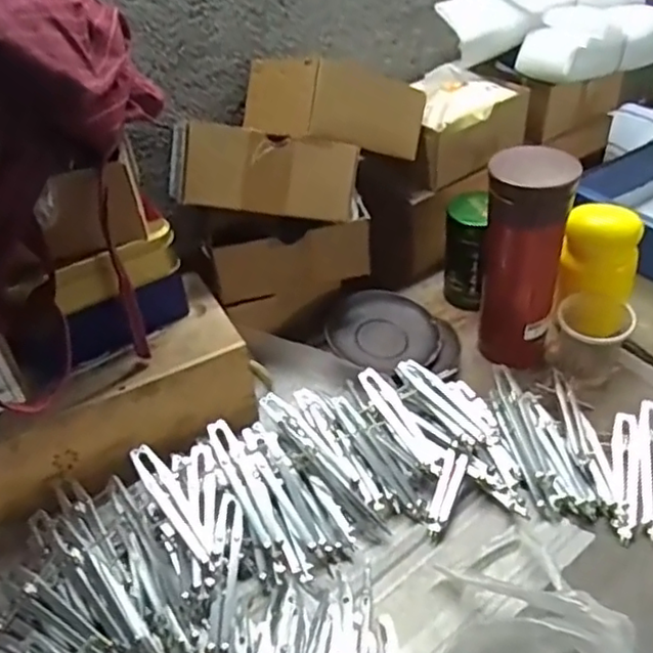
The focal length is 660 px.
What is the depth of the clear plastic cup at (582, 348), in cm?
64.5
